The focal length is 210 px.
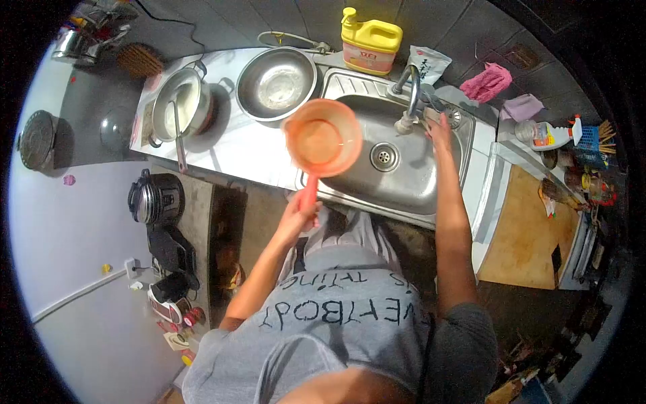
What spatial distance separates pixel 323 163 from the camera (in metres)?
0.514

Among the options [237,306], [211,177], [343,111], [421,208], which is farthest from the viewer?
[211,177]

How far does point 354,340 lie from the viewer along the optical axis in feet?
0.598

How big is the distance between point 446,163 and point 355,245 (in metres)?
0.282

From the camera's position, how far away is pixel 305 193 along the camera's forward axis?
0.440 m

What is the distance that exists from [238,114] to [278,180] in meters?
0.283

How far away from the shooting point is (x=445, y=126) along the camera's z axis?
411 mm

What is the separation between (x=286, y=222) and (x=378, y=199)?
1.433ft

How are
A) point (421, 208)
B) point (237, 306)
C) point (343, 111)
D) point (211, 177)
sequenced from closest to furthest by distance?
1. point (237, 306)
2. point (343, 111)
3. point (421, 208)
4. point (211, 177)

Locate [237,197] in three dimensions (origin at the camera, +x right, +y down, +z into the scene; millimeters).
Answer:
(-629, -39, 1393)

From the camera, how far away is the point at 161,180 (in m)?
0.801

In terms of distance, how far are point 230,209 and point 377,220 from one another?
1043mm

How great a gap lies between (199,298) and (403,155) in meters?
1.446

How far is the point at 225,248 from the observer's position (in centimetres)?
138.2

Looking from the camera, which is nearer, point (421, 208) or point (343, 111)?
point (343, 111)

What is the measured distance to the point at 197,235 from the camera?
1.014 m

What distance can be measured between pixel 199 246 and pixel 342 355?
3.708 ft

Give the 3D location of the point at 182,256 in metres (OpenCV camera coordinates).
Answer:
(-0.868, 0.326, 1.003)

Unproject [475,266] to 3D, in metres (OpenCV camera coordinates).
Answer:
(0.556, 0.235, 0.592)

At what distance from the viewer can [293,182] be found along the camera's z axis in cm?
64.6

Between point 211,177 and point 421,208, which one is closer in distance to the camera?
point 421,208

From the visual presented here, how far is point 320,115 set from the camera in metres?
0.495
